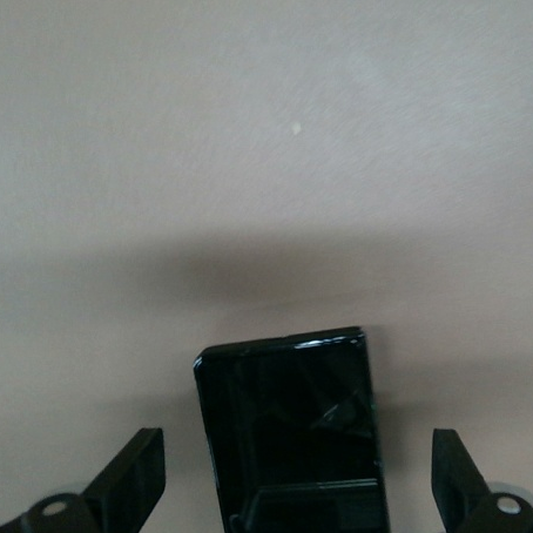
Approach-axis distance from fingertips to the phone at (289, 433), please. (in mm) Format: JSON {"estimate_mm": 25}
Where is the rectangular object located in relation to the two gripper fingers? The rectangular object is between the two gripper fingers.
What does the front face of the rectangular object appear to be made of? It appears to be made of glass or a glossy plastic.
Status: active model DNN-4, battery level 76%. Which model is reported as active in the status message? DNN-4
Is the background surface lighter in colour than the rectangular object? Yes, it is lighter.
